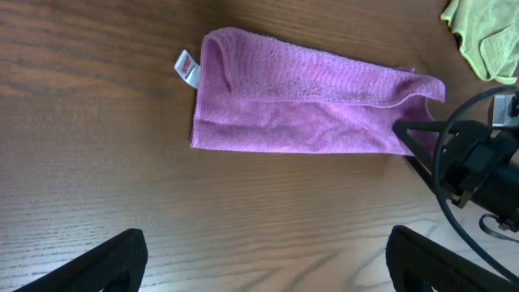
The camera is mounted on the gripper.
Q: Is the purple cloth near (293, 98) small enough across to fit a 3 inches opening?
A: no
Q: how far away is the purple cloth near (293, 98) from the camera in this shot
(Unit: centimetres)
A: 27.3 centimetres
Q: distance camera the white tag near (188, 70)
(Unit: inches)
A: 9.7 inches
